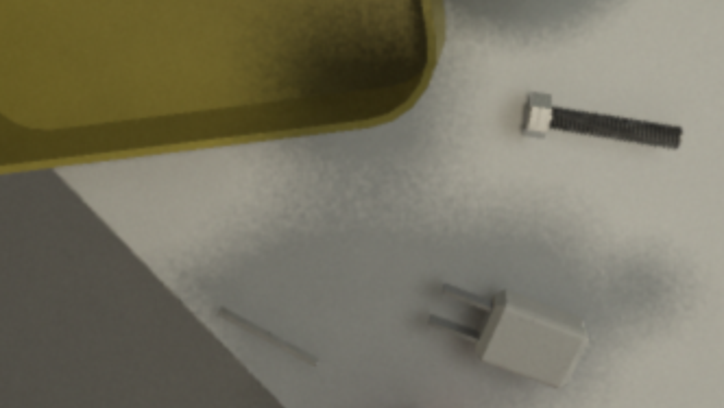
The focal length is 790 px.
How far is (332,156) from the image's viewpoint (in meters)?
0.267

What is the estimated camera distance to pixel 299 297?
284 mm

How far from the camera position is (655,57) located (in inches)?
9.49

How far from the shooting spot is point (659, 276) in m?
0.262

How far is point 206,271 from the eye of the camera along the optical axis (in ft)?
0.938

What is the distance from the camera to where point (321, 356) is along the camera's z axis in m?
0.290

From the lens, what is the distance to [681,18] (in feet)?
0.776

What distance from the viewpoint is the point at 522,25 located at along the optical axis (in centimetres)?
24.5

